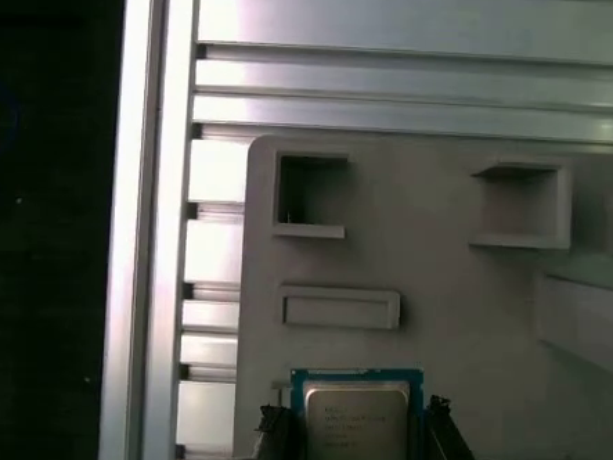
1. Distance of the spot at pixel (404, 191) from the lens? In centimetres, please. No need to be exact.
Measured from the camera, the spot at pixel (404, 191) is 26 centimetres away.
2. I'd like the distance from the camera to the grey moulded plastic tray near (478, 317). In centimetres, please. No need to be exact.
The range from the camera to the grey moulded plastic tray near (478, 317) is 26 centimetres.
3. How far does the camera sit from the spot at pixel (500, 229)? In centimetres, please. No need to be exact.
Measured from the camera, the spot at pixel (500, 229) is 26 centimetres away.
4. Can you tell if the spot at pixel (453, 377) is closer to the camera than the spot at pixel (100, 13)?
Yep.
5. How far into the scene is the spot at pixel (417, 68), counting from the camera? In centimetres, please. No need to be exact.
The spot at pixel (417, 68) is at a depth of 27 centimetres.
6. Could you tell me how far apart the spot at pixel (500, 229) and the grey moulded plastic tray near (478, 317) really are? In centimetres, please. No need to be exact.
The actual distance between the spot at pixel (500, 229) and the grey moulded plastic tray near (478, 317) is close to 4 centimetres.
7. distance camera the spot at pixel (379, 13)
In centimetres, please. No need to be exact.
The distance between the lens and the spot at pixel (379, 13) is 27 centimetres.
